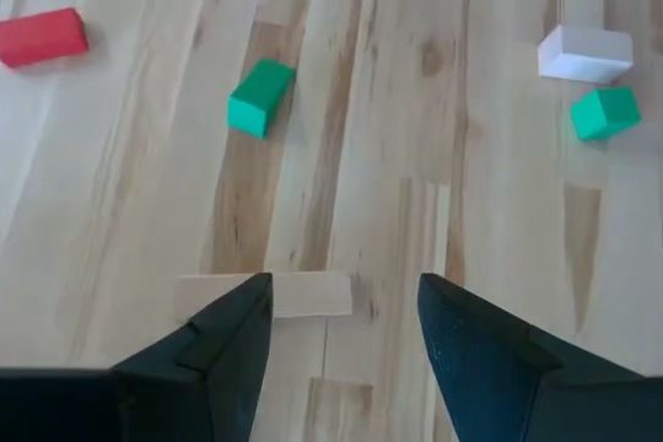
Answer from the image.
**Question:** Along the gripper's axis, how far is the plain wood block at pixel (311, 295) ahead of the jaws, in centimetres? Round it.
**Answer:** 14 centimetres.

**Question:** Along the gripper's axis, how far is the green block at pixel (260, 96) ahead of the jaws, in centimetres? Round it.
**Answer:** 21 centimetres.

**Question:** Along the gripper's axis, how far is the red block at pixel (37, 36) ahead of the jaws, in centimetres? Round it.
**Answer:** 23 centimetres.

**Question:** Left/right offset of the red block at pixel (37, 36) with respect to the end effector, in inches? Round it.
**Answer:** Left by 9 inches.

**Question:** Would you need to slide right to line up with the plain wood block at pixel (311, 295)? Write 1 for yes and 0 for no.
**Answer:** 0

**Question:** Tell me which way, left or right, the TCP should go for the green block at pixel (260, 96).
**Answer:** Left.

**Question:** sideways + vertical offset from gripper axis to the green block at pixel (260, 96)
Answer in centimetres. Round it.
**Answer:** Left by 5 centimetres and up by 4 centimetres.

